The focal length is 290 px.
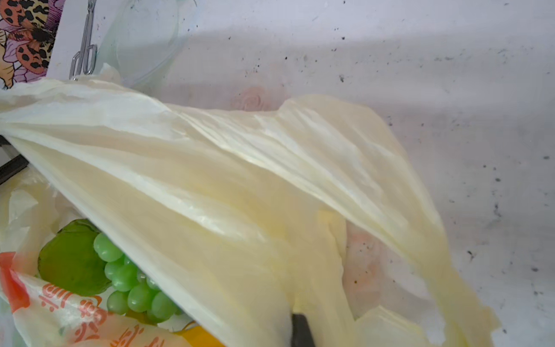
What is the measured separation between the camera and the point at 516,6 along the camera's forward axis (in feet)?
0.512

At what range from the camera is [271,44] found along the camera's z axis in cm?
25.6

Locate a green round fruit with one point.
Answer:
[72,259]

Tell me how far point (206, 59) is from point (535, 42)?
0.885 ft

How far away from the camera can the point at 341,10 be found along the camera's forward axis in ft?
0.725

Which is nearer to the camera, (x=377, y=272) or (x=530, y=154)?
(x=530, y=154)

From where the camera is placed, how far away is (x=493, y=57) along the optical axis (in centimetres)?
15.9

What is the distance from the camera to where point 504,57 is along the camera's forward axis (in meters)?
0.156

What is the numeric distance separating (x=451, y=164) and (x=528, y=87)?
2.09 inches

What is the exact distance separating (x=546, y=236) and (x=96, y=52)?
565mm

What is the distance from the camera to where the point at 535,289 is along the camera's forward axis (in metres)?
0.136

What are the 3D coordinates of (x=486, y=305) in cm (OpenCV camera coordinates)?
(10.9, 6.4, 14.6)

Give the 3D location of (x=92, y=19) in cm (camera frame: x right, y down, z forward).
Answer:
(-30.7, -24.0, 48.8)

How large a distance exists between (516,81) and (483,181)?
55 mm

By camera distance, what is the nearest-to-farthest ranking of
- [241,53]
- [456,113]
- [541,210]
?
[541,210]
[456,113]
[241,53]

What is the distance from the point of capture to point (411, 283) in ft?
0.547

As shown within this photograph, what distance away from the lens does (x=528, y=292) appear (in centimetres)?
13.7

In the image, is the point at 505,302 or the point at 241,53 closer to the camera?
the point at 505,302
